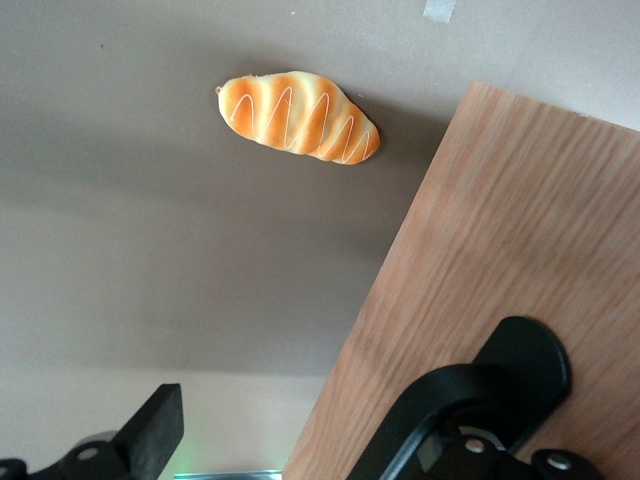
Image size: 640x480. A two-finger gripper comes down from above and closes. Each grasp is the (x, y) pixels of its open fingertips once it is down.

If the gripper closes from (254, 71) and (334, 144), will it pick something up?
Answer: No

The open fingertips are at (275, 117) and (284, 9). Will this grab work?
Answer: No

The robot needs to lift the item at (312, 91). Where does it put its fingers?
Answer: [[291, 159], [320, 59]]

